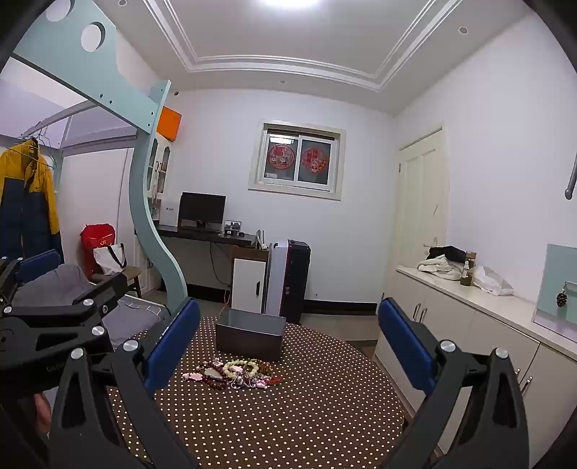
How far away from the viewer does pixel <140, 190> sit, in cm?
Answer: 85.9 centimetres
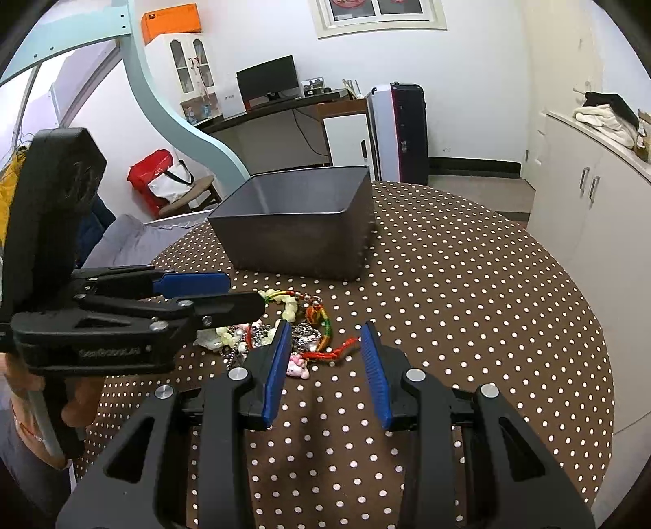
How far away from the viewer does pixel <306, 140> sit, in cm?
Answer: 202.7 centimetres
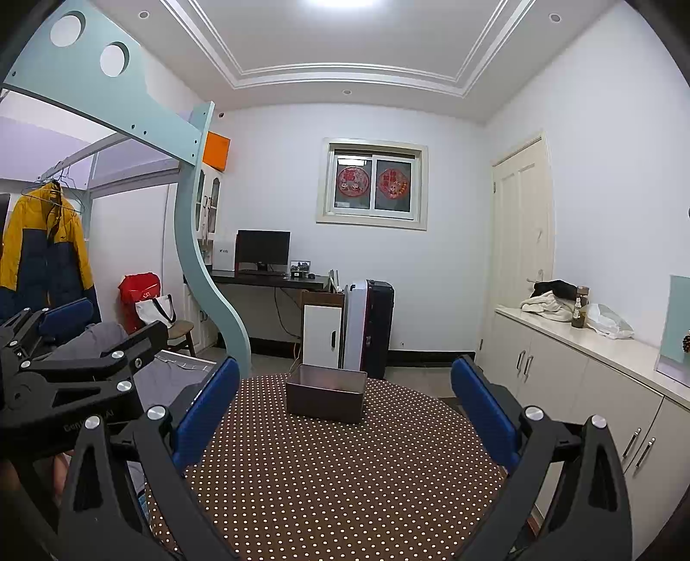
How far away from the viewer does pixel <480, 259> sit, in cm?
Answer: 234.5 centimetres
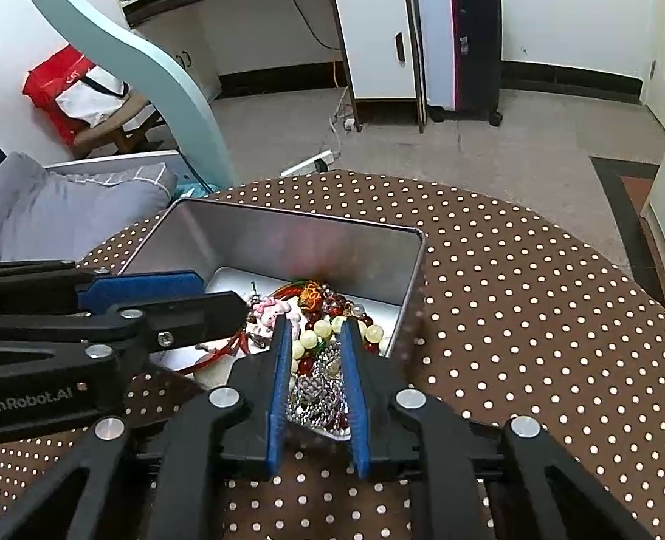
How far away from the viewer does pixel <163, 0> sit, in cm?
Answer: 131.6 centimetres
